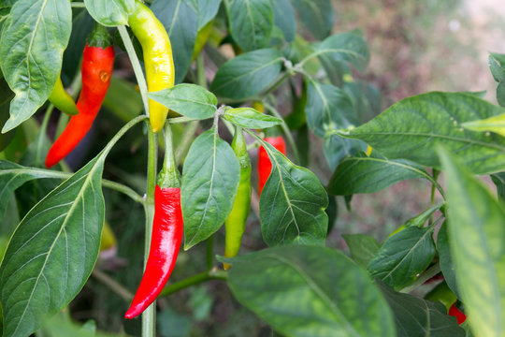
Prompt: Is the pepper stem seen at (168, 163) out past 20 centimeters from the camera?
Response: Yes

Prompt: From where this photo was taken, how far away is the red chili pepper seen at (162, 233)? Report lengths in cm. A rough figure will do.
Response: Approximately 43 centimeters.

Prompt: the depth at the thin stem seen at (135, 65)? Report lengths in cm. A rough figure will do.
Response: Around 42 centimeters.

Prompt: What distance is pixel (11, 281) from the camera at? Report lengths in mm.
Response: It's 402 millimeters away.

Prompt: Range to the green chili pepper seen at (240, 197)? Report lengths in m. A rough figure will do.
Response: 0.45 meters from the camera.

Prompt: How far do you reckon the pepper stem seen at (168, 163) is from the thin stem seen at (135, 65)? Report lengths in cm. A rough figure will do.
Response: Looks like 6 centimeters.

